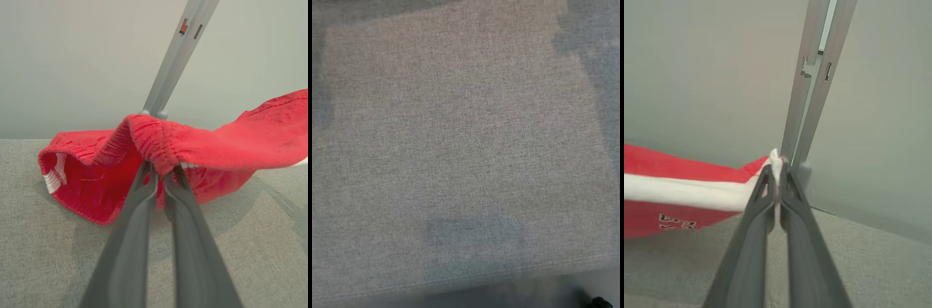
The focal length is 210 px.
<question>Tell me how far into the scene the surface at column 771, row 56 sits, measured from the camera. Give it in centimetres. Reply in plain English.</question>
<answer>The camera is 43.7 cm from the surface at column 771, row 56.</answer>
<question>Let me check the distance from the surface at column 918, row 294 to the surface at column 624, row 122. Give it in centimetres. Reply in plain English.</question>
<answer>roughly 84.1 cm</answer>
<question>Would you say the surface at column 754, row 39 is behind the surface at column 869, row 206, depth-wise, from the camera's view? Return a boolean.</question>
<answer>False</answer>
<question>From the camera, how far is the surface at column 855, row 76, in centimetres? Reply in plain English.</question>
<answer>That's 41.9 cm.</answer>
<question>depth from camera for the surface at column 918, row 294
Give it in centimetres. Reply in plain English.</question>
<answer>I'd estimate 24.6 cm.</answer>
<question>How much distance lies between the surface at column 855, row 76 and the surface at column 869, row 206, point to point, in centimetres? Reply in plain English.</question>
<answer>Just about 37.5 cm.</answer>
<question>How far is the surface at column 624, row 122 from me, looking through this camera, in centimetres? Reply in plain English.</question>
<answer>Approximately 67.2 cm.</answer>
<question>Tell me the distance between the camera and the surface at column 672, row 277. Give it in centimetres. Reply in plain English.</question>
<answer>Approximately 20.8 cm.</answer>
